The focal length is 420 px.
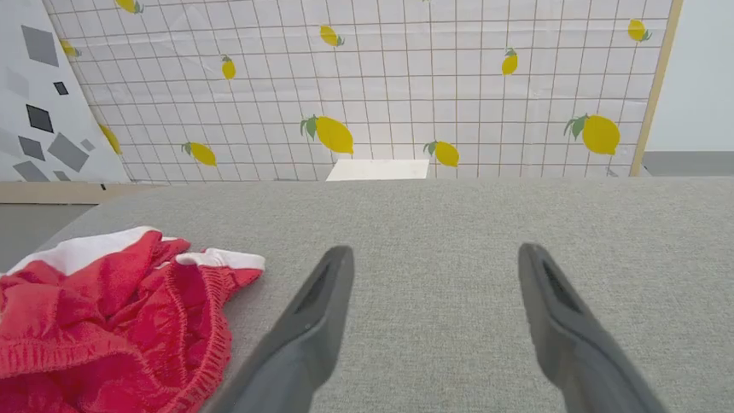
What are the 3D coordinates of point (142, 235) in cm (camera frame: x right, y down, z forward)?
(-15.2, 2.0, 30.6)

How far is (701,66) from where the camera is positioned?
2.719 ft

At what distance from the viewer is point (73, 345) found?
203 mm

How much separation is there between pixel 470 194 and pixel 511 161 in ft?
1.682

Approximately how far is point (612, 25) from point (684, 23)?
0.883 ft

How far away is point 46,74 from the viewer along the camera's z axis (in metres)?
0.954

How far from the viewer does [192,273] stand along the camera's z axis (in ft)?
0.855

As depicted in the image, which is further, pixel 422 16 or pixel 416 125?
pixel 416 125

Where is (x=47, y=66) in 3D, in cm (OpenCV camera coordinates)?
(-65.2, -28.6, 94.4)

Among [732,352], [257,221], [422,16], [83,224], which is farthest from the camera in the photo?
[422,16]

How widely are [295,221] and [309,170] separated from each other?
23.26 inches

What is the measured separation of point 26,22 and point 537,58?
3.229 feet

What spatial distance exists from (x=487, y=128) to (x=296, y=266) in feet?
2.011

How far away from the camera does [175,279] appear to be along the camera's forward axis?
0.260m

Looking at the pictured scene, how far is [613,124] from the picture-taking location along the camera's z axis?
2.500ft

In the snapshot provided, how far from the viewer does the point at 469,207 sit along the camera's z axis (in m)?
0.367

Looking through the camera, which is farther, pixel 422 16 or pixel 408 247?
pixel 422 16

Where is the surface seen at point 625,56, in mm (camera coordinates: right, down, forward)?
(452, -265, 699)

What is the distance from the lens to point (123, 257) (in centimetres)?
28.5

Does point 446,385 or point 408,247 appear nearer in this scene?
point 446,385

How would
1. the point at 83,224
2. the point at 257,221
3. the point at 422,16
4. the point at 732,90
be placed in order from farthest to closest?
the point at 732,90
the point at 422,16
the point at 83,224
the point at 257,221

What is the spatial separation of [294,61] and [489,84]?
37.3 centimetres

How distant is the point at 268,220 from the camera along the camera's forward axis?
0.389 meters
